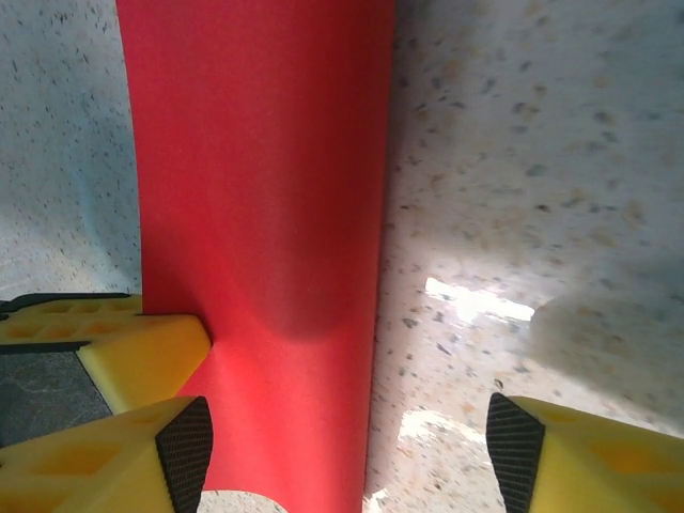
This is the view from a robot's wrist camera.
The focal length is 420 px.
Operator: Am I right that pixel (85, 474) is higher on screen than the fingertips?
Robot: No.
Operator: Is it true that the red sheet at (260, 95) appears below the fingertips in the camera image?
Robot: No.
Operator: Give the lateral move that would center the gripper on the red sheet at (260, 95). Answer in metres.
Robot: Left 0.021 metres.
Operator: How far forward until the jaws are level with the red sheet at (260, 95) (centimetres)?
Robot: 3.7 centimetres.
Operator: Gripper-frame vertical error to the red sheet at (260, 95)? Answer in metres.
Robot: Up 0.064 metres.
